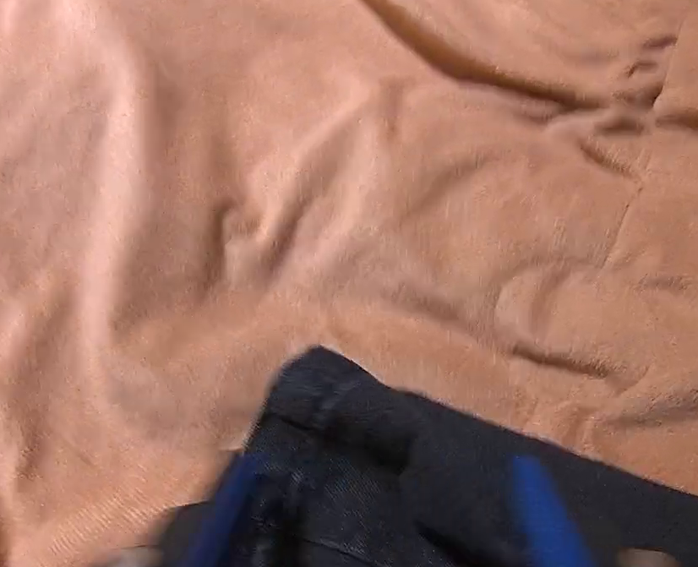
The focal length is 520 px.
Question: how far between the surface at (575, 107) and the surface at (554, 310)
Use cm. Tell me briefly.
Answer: Looks like 9.8 centimetres.

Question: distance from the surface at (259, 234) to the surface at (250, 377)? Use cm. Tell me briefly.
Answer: I'd say 4.9 centimetres.

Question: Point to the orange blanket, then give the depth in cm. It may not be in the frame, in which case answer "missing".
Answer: (294, 117), 19.5 centimetres

